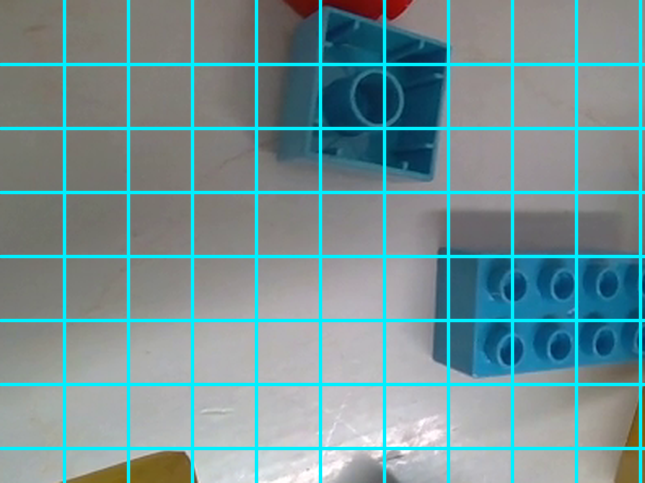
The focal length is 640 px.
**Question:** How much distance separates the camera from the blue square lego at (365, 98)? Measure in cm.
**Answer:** 14.6 cm.

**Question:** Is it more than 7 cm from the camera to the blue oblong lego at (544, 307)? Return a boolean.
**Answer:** True

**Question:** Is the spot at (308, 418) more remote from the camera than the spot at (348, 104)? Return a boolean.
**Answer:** True

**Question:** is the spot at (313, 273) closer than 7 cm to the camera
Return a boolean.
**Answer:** False

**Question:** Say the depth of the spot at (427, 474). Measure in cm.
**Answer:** 17.5 cm.

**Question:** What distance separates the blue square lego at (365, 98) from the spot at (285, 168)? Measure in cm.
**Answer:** 2.6 cm.

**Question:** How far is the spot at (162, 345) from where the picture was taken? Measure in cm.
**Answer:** 14.7 cm.

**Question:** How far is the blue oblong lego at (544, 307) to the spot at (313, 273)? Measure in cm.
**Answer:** 6.1 cm.

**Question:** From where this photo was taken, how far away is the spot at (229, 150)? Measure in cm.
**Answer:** 15.0 cm.

